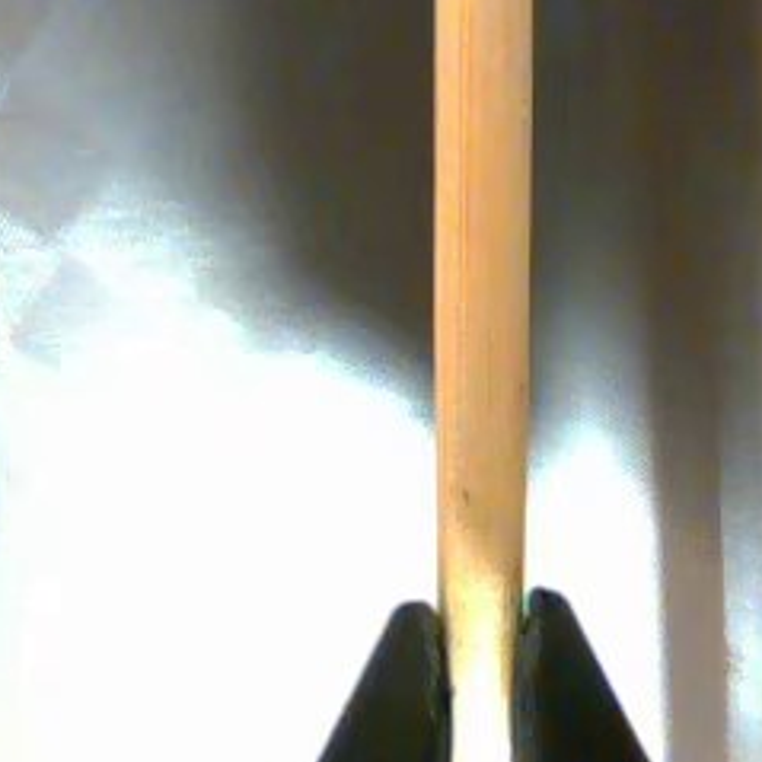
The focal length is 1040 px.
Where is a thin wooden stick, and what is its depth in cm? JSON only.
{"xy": [492, 250], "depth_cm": 11.1}
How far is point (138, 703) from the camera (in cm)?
13.6
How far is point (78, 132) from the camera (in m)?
0.109
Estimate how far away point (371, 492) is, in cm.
12.3
